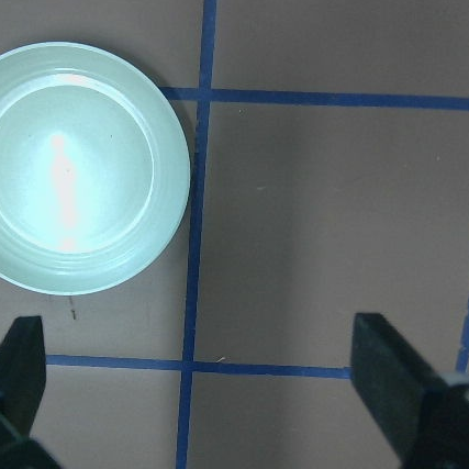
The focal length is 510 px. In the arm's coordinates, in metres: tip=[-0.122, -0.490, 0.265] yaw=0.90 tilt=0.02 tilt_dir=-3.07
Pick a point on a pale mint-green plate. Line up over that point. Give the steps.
Pale mint-green plate: at (62, 172)
Where the gripper would land: (185, 193)
Offset right in the picture ≈ -0.099 m
Offset up in the picture ≈ 0.014 m
Picture right, in the arm's axes = (cos(yaw), sin(yaw)) = (cos(0.90), sin(0.90)) = (0.622, 0.783)
Picture up, in the arm's axes = (-sin(yaw), cos(yaw)) = (-0.783, 0.622)
Move = offset right × picture right + offset up × picture up = -0.099 × (0.622, 0.783) + 0.014 × (-0.783, 0.622) = (-0.073, -0.069) m
New position = tip + move = (-0.122, -0.490) + (-0.073, -0.069) = (-0.195, -0.559) m
Distance to move = √((-0.073)² + (-0.069)²) = 0.100 m
Lined up already (within 0.02 m)? 0.100 ≥ 0.02, so no
